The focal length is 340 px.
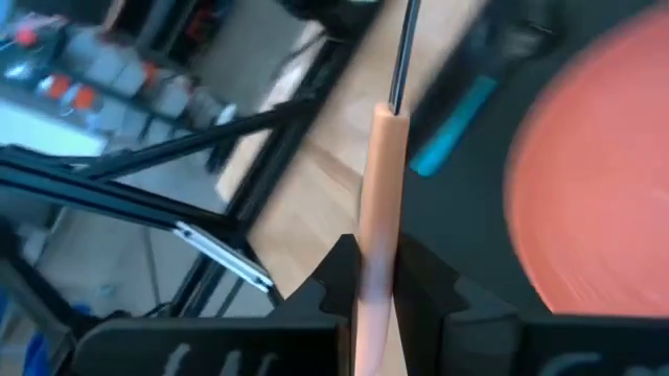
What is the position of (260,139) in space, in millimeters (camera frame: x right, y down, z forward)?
(-125, -83, 566)

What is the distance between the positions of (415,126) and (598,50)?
0.16 m

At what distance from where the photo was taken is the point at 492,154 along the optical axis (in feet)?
0.98

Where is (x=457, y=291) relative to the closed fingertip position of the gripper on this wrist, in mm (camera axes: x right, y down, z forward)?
(13, 2, -43)

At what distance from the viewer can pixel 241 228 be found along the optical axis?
1.705 ft

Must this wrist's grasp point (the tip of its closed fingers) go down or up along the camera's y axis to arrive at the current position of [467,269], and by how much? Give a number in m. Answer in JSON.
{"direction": "down", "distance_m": 0.048}

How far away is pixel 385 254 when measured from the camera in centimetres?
8.8

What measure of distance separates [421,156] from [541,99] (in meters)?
0.12

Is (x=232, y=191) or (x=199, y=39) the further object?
(x=199, y=39)

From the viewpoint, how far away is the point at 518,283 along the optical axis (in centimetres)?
24.7

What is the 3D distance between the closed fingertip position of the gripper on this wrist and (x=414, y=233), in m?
0.23

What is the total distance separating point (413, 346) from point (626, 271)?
0.669ft

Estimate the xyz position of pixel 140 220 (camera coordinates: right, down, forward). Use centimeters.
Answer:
(-24.9, 4.1, 42.9)

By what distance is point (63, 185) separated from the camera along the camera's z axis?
0.36 meters

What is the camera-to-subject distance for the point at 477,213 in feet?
0.94

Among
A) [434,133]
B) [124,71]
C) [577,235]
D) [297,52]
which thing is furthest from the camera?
[124,71]

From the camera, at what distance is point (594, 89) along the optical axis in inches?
9.51

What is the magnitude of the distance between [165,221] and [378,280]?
0.43 meters

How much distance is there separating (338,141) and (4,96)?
7.751ft

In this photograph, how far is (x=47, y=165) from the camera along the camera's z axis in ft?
1.15

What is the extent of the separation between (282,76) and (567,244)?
51.7 centimetres

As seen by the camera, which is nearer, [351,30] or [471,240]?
[471,240]

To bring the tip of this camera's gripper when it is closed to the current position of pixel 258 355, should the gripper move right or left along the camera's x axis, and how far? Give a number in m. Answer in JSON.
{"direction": "left", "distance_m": 0.019}

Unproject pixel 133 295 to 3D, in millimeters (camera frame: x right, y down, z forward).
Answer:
(-1726, 906, 2855)

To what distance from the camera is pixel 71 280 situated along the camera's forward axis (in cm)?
397.0

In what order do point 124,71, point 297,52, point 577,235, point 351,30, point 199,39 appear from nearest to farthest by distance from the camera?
point 577,235 < point 351,30 < point 297,52 < point 124,71 < point 199,39

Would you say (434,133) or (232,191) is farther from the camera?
(232,191)
